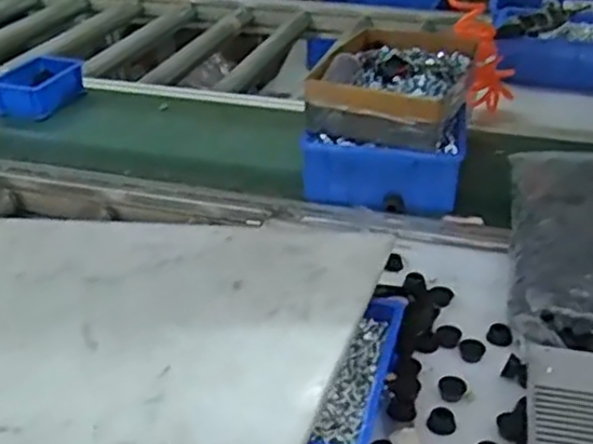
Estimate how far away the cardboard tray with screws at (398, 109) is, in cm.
99.3
